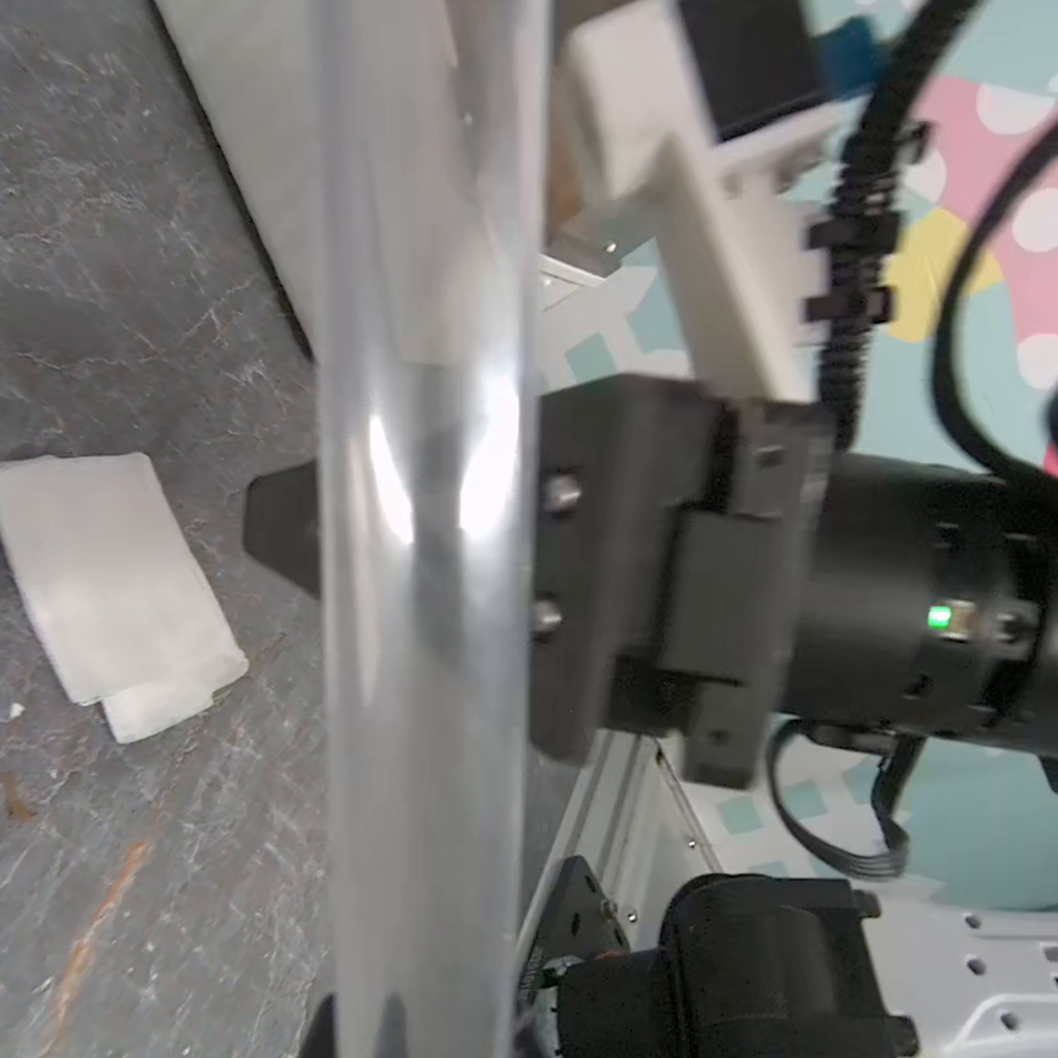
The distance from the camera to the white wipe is 277 mm.
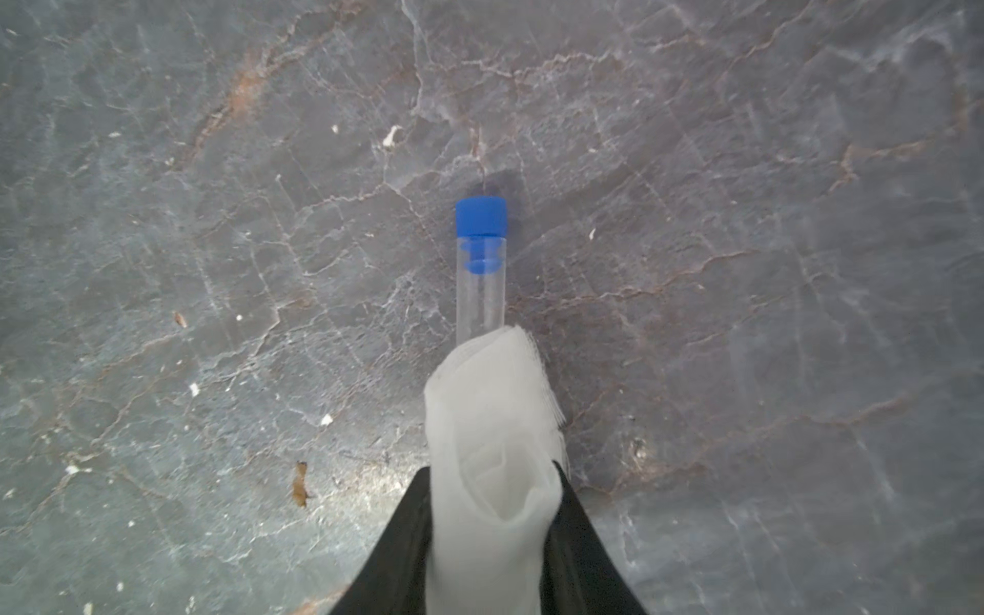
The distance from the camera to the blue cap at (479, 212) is 108 mm.
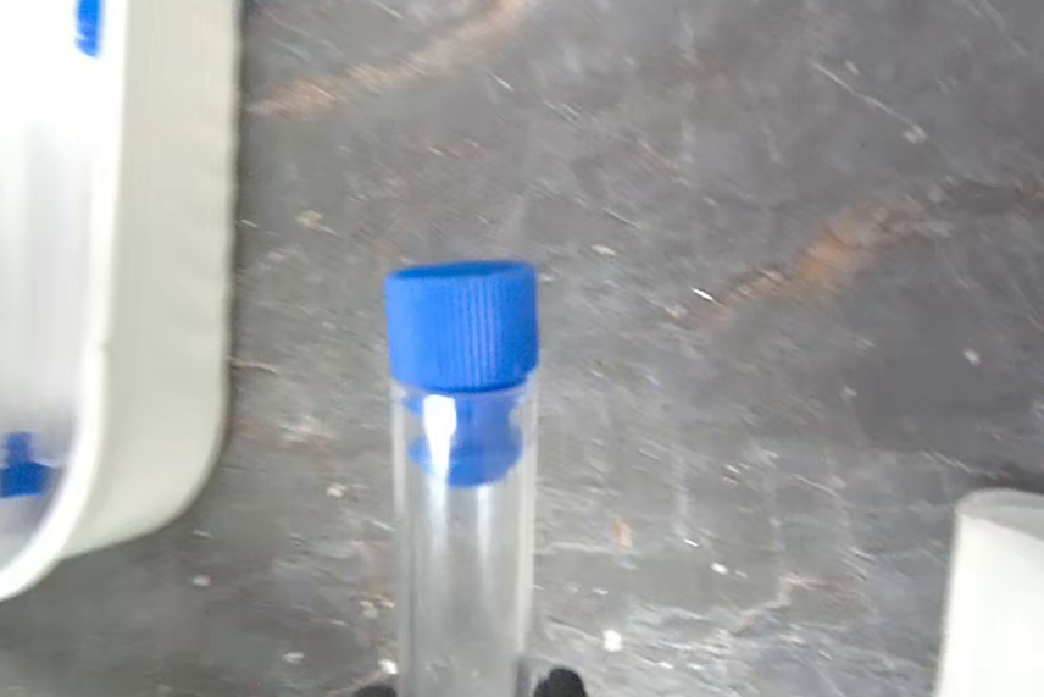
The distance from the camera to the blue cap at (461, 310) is 84 mm.
